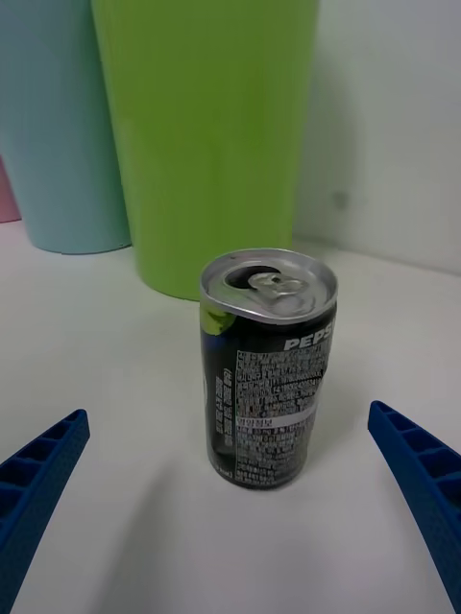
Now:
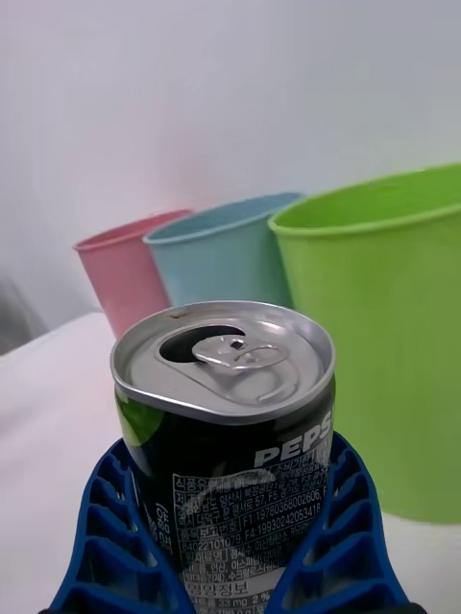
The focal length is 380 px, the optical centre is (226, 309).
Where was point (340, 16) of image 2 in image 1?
out of view
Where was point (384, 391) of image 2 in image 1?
[168, 155]
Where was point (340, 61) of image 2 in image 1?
out of view
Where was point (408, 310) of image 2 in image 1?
[190, 55]
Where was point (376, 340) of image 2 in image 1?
[163, 91]
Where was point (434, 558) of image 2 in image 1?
[195, 317]
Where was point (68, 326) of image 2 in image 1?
out of view
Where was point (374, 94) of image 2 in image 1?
out of view
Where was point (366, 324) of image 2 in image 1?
[154, 72]
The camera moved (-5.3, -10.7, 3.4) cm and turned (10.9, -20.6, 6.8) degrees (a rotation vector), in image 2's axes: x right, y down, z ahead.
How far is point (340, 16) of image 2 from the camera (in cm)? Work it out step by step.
Same point in image 1: out of view, so can't triangulate
Depth ≈ 31.2 cm
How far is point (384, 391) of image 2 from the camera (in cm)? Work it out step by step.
Same point in image 1: (168, 155)
Lens distortion: small
Without the rotation = (168, 155) rotated by (-10.9, 20.6, -6.8) degrees = (293, 234)
Shift in y = 234 - 391 = -157 px
Pixels from centre = 234 - 309 = -75 px
Depth = (focal length · move down - pixels from centre · move ahead) / shift = (380 · (-10.7) - (-75) · 3.4) / (-157) = (-4066 - (-255)) / (-157) = -3811 / (-157) = 24.3 cm
